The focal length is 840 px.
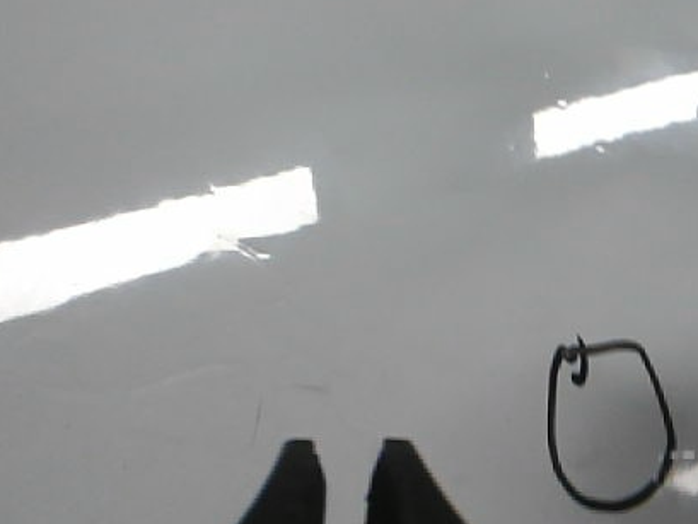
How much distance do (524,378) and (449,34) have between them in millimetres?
170

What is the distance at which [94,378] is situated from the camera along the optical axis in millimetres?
262

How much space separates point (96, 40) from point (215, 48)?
4.6 centimetres

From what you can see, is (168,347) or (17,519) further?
(168,347)

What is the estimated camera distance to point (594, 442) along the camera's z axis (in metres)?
0.34

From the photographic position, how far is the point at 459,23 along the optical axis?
1.348 ft

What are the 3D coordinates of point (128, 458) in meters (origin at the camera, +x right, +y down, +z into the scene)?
(-0.067, 0.060, 0.256)

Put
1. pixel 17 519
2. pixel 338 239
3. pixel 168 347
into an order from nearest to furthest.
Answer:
1. pixel 17 519
2. pixel 168 347
3. pixel 338 239

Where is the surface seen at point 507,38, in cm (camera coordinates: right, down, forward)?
(8.0, -11.2, 42.3)

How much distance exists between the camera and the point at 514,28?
0.43 m

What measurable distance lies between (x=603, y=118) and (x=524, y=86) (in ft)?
0.16

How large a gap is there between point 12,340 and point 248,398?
0.07m

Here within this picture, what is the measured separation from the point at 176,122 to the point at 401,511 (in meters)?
0.24

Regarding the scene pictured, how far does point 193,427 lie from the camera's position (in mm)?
269

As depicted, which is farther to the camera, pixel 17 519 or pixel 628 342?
pixel 628 342

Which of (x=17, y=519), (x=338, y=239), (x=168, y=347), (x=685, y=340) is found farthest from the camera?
(x=685, y=340)

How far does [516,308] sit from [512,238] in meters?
0.03

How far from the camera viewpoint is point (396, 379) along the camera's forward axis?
30.8cm

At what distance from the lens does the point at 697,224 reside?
0.43 meters

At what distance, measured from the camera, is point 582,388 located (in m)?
0.35

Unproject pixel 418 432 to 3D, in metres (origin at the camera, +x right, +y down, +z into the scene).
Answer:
(0.025, 0.062, 0.303)

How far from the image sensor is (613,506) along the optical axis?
329mm

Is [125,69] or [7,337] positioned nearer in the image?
[7,337]
